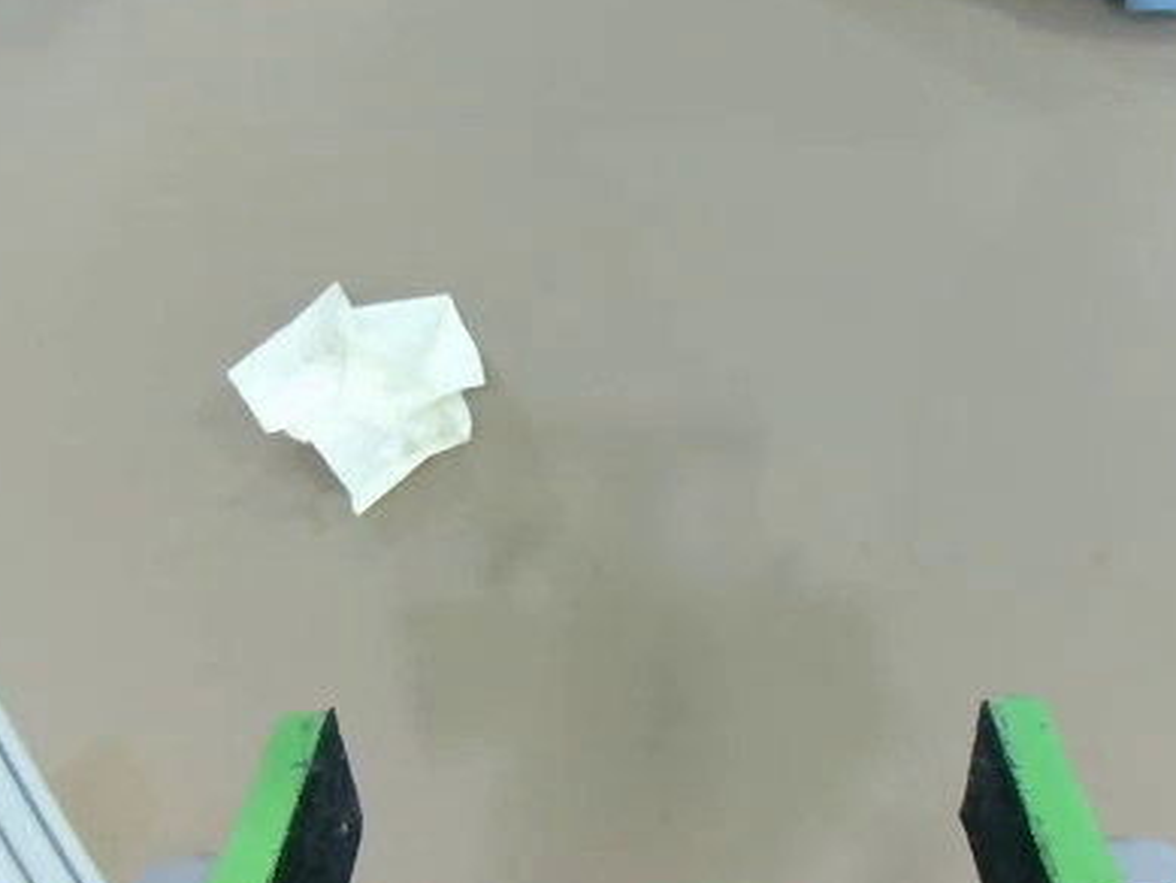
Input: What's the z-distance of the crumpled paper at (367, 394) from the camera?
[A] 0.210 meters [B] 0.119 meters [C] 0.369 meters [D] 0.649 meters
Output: [C] 0.369 meters
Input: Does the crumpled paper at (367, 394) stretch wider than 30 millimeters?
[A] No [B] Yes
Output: [B] Yes
